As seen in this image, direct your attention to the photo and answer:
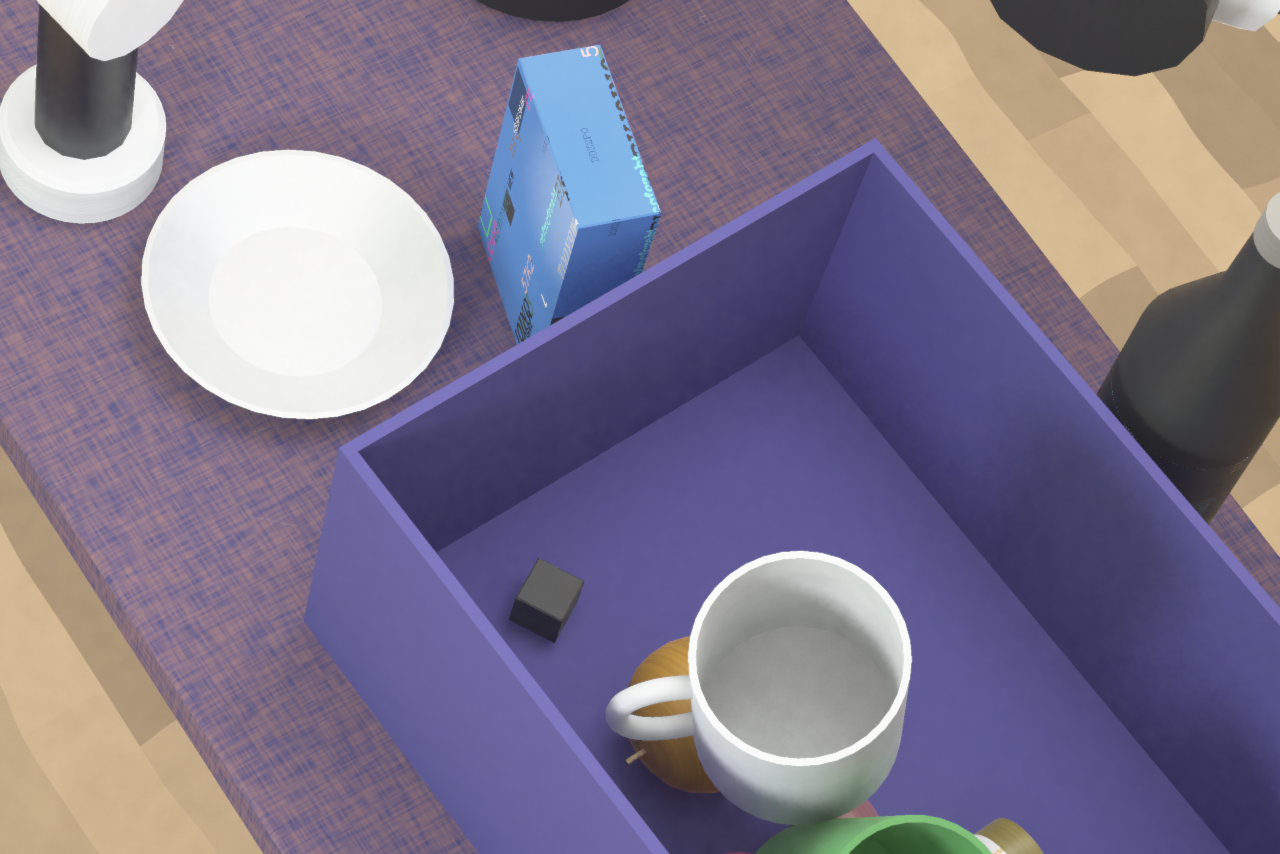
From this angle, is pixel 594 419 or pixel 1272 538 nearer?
pixel 594 419

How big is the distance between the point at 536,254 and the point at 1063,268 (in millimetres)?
1079

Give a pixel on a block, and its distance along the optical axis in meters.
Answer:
(546, 600), 1.693 meters

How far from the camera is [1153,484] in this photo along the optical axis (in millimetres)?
1614

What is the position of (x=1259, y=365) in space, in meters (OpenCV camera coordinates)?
(0.268, -0.027, 1.590)

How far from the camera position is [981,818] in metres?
1.704

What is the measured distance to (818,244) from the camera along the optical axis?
1723mm

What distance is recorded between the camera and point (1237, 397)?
159.9 centimetres

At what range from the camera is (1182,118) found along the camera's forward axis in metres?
2.823

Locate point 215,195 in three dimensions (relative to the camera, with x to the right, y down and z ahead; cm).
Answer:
(-20.6, -11.2, 178.0)

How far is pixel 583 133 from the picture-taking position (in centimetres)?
167.3

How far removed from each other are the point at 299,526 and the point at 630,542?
0.157 metres

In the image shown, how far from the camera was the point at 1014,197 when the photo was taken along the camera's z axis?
108.69 inches

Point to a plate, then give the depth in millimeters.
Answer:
(297, 284), 1778 millimeters

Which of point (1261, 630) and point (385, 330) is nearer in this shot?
point (1261, 630)

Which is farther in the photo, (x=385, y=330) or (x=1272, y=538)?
(x=1272, y=538)

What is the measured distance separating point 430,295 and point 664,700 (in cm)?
32.9

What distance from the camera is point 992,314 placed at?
65.13 inches

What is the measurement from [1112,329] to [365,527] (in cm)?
124.4
